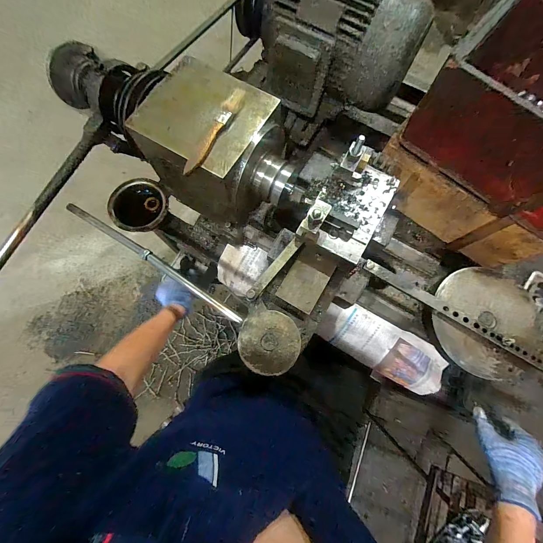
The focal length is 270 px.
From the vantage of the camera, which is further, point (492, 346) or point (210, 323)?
point (210, 323)

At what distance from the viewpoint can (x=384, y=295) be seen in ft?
1.70

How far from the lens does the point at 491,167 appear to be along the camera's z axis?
44.8 centimetres

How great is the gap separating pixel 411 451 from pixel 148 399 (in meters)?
1.16

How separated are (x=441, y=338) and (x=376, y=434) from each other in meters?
0.99

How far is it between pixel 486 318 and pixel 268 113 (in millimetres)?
495

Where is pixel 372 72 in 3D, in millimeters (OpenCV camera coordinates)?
(194, -382, 513)

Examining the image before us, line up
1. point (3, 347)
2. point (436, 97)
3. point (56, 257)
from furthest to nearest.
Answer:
point (56, 257) > point (3, 347) > point (436, 97)

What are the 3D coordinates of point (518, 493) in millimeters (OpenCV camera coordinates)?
(348, 313, 377)

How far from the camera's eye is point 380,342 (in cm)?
57.0

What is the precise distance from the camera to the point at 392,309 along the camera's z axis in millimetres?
482

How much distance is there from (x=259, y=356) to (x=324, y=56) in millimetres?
538

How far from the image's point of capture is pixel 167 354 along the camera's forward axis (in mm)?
1265

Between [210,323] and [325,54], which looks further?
[210,323]

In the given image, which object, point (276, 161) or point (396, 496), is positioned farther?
point (396, 496)

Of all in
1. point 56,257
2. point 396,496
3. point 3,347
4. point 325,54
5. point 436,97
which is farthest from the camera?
point 56,257

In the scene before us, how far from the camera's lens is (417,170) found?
54.0 centimetres

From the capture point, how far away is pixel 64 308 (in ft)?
4.45

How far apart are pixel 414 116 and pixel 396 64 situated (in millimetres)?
118

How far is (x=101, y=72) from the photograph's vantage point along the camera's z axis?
43.8 centimetres

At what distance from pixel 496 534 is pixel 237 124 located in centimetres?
66.7

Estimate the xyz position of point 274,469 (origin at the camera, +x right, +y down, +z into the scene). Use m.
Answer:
(0.005, 0.376, 0.507)

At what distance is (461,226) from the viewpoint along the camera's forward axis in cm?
58.0
